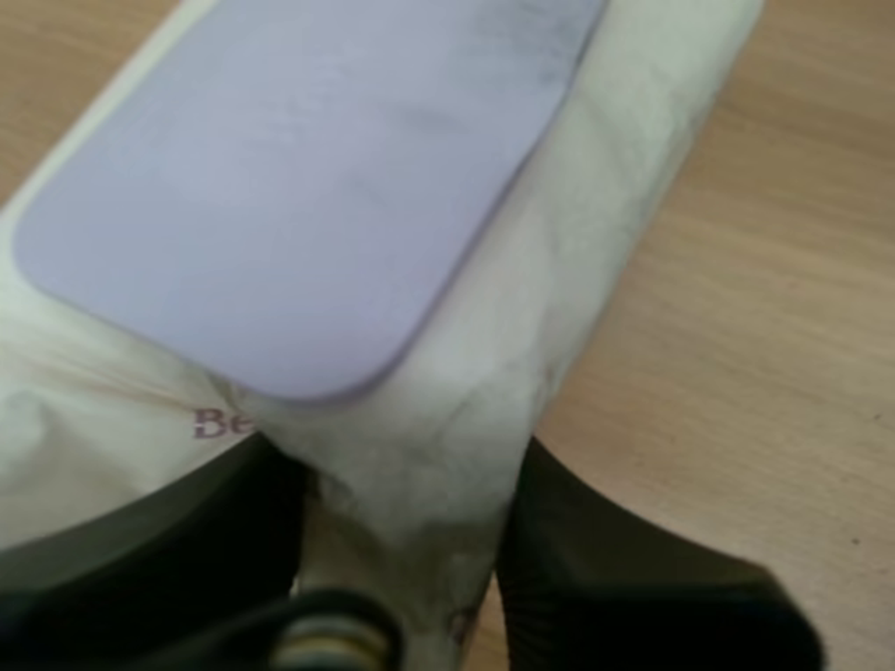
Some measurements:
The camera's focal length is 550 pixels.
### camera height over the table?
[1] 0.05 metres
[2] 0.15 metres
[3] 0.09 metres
2

